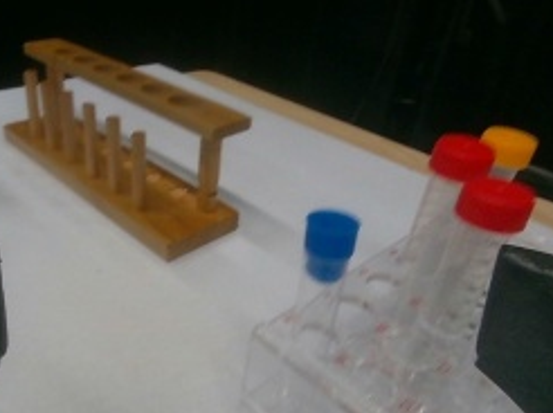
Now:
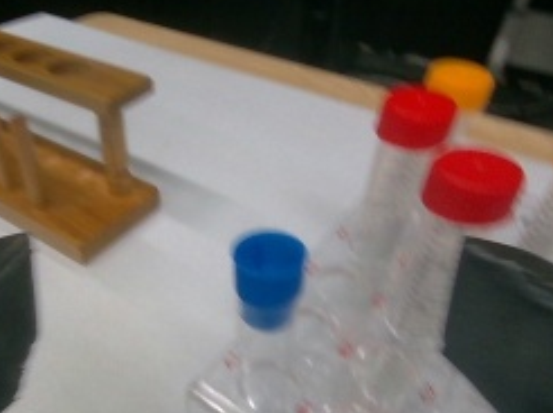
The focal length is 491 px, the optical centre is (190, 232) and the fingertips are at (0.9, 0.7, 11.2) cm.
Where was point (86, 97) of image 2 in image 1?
[196, 124]
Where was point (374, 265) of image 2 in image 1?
[414, 278]
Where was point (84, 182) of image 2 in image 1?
[177, 198]
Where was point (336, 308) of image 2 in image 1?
[379, 301]
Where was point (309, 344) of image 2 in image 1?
[353, 321]
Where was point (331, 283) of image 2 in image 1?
[378, 285]
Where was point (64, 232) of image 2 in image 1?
[155, 231]
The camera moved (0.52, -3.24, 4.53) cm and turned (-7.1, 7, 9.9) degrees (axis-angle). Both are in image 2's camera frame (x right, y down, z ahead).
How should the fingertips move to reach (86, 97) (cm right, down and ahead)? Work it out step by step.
Match in image 1: (196, 124)
Lens distortion: small
With the camera's turn undone = (196, 124) rotated by (7.1, -7, -9.9) degrees = (110, 63)
Parallax in y = 63 - 97 = -34 px
Pixels from centre = 63 - 232 = -169 px
Depth = (focal length · move down - pixels from centre · move ahead) / parallax = (491 · (-3.24) - (-169) · 4.53) / (-34) = (-1590.84 - (-765.57)) / (-34) = -825.27 / (-34) = 24.3 cm
Right of the camera = (x - centre x) · depth / focal length = (86 - 190) · 24.3 / 491 = -5.1 cm
Down from the camera = (y - centre y) · depth / focal length = (97 - 232) · 24.3 / 491 = -6.7 cm
From the fingertips = (right, down, depth) - fingertips = (-5.1, -6.7, 24.3) - (0.9, 0.7, 11.2) = (-6.0, -7.4, 13.1) cm
Is that point where the fingertips would close? no
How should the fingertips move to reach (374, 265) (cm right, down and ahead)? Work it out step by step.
Match in image 1: (414, 278)
Lens distortion: small
With the camera's turn undone = (414, 278) rotated by (7.1, -7, -9.9) degrees = (345, 184)
Parallax in y = 184 - 265 = -81 px
Pixels from centre = 184 - 232 = -48 px
Depth = (focal length · move down - pixels from centre · move ahead) / parallax = (491 · (-3.24) - (-48) · 4.53) / (-81) = (-1590.84 - (-217.44)) / (-81) = -1373.4 / (-81) = 17.0 cm
Right of the camera = (x - centre x) · depth / focal length = (374 - 190) · 17.0 / 491 = 6.4 cm
Down from the camera = (y - centre y) · depth / focal length = (265 - 232) · 17.0 / 491 = 1.1 cm
From the fingertips = (right, down, depth) - fingertips = (6.4, 1.1, 17.0) - (0.9, 0.7, 11.2) = (5.5, 0.4, 5.8) cm
Is that point where the fingertips would close? no
